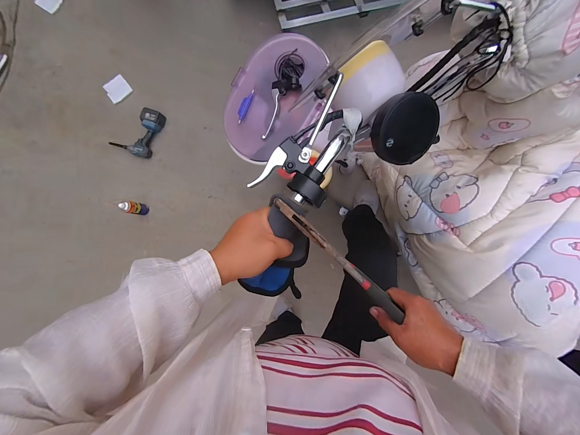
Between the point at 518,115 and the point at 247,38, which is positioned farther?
the point at 247,38

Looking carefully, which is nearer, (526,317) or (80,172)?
(526,317)

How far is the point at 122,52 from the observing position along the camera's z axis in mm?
1572

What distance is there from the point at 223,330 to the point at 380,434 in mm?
207

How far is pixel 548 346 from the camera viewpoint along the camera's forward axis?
53.5 centimetres

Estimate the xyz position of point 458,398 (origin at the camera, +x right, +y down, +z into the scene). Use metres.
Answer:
(0.239, 0.257, 0.346)

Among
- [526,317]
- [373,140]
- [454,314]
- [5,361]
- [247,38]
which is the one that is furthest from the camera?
[247,38]

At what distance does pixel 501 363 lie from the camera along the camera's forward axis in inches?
10.49

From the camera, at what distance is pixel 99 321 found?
0.723 feet

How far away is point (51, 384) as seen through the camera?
0.184 m

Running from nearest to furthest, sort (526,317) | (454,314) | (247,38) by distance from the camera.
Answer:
1. (526,317)
2. (454,314)
3. (247,38)

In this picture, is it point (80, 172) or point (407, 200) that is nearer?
point (407, 200)

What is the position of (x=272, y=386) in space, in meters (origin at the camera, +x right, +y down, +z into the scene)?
(-0.016, 0.149, 0.215)

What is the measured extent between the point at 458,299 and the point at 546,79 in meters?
0.510

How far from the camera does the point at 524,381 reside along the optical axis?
9.82 inches

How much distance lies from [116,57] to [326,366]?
2115 mm

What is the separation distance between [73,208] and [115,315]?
5.029 ft

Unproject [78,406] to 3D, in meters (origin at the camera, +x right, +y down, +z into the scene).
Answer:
(-0.172, 0.153, 0.198)

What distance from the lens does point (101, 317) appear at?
0.730 ft

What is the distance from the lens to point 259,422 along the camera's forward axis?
0.180 meters

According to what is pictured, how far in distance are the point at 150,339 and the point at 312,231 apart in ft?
0.679

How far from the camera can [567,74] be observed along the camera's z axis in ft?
1.198

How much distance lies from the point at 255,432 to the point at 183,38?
202.3cm
